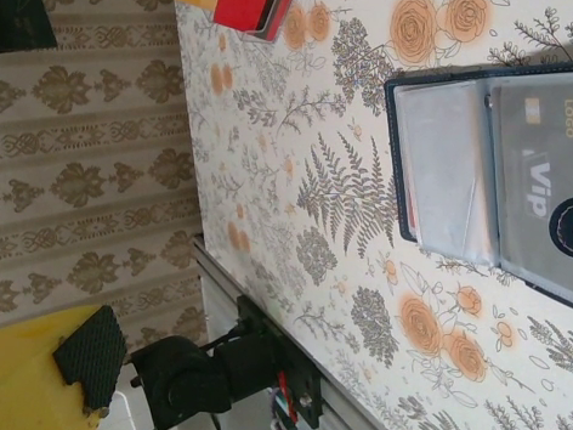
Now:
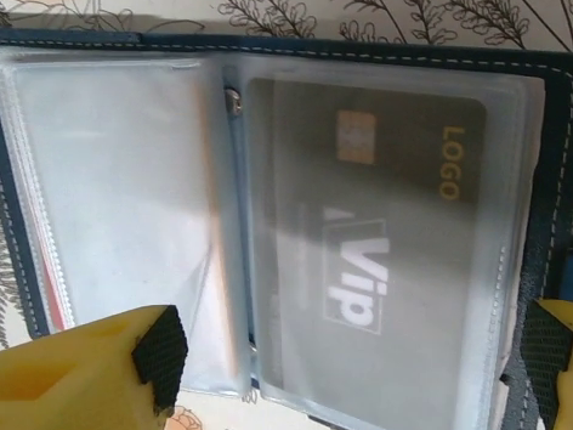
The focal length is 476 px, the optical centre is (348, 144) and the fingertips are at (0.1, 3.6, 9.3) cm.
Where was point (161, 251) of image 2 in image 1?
[455, 178]
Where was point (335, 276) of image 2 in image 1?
[529, 187]
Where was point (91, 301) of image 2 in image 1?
[426, 206]
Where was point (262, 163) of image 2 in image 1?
[497, 129]
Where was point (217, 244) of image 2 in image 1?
[480, 174]
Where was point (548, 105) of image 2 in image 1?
out of view
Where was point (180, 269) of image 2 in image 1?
[463, 187]
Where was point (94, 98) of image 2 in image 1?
[431, 104]
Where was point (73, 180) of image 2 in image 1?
[421, 144]
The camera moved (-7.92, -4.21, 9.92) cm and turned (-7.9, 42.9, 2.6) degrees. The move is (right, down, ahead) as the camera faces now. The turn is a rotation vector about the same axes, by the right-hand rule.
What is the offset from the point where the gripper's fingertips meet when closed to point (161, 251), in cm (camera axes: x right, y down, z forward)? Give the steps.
In image 1: (455, 178)
Lens distortion: small
Corrected for the turn = (455, 178) rotated by (7.9, -42.9, -2.6) degrees = (70, 113)
Shift in y = 113 - 251 = -138 px
Pixels from centre = 113 - 144 = -31 px
Depth = (focal length * move down - pixels from centre * move ahead) / shift = (476 * (-4.21) - (-31) * 9.92) / (-138) = (-2003.96 - (-307.52)) / (-138) = -1696.44 / (-138) = 12.3 cm
Right of the camera = (x - centre x) * depth / focal length = (161 - 348) * 12.3 / 476 = -4.8 cm
Down from the camera = (y - centre y) * depth / focal length = (251 - 144) * 12.3 / 476 = 2.8 cm
Offset = (right, down, depth) - fingertips = (-4.8, 2.8, 12.3) - (0.1, 3.6, 9.3) = (-4.9, -0.8, 3.0) cm
Between the fingers? no
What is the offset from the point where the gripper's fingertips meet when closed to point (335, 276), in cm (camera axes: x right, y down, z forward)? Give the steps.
In image 1: (529, 187)
Lens distortion: small
Corrected for the turn = (529, 187) rotated by (7.9, -42.9, -2.6) degrees = (155, 118)
Shift in x = 155 - 335 = -180 px
Pixels from centre = 155 - 348 = -193 px
Depth = (focal length * move right - pixels from centre * move ahead) / shift = (476 * (-7.92) - (-193) * 9.92) / (-180) = (-3769.92 - (-1914.56)) / (-180) = -1855.36 / (-180) = 10.3 cm
Right of the camera = (x - centre x) * depth / focal length = (335 - 348) * 10.3 / 476 = -0.3 cm
Down from the camera = (y - centre y) * depth / focal length = (276 - 144) * 10.3 / 476 = 2.9 cm
Offset = (right, down, depth) - fingertips = (-0.3, 2.9, 10.3) - (0.1, 3.6, 9.3) = (-0.4, -0.7, 1.0) cm
Between the fingers? maybe
